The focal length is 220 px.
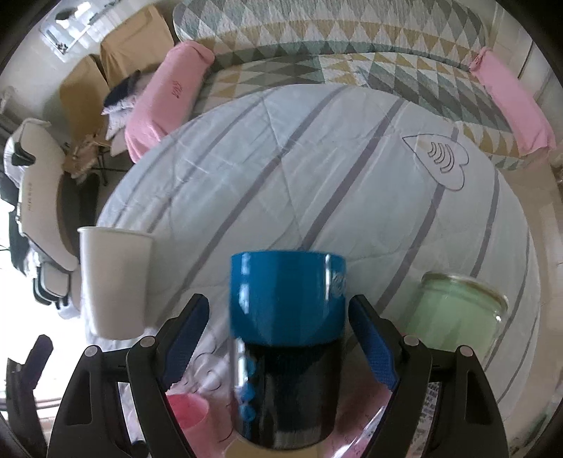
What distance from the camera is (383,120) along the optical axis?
15.8cm

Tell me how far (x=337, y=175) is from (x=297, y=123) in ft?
0.215

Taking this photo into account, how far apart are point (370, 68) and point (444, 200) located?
2.720 ft

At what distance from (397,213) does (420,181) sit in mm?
37

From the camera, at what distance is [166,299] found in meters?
0.163

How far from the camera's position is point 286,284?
91 millimetres

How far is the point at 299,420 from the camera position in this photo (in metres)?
0.078

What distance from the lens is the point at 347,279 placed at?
0.138 metres

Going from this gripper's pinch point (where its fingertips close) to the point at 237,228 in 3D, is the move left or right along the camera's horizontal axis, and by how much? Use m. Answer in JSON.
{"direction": "left", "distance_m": 0.032}

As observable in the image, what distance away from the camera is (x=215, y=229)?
0.549ft

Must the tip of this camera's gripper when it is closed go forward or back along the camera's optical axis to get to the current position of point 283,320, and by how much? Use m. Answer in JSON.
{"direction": "back", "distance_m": 0.041}

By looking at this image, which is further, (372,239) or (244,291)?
(372,239)

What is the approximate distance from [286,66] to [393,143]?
831mm

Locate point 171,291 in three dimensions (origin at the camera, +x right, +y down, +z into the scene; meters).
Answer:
(-0.090, 0.042, 0.164)

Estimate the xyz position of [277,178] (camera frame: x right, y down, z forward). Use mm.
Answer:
(-1, -49, 165)

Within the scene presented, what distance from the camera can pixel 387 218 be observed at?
0.140 m

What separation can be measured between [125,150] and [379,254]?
119.8 cm

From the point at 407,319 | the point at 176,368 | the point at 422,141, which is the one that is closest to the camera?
the point at 176,368

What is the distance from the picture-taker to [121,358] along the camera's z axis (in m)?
0.062

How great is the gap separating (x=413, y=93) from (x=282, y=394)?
0.888m

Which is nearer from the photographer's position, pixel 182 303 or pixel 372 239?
pixel 372 239

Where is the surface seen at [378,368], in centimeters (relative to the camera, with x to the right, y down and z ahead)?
(4.1, 5.2, 7.2)

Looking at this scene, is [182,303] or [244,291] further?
[182,303]

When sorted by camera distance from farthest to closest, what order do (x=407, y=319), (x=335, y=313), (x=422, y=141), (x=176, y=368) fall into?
(x=422, y=141) → (x=407, y=319) → (x=335, y=313) → (x=176, y=368)

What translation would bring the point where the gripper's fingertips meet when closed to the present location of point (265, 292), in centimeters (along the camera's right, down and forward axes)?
(-0.6, -1.5, -3.7)

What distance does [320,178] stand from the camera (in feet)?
0.516

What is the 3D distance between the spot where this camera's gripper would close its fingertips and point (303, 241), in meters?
0.046
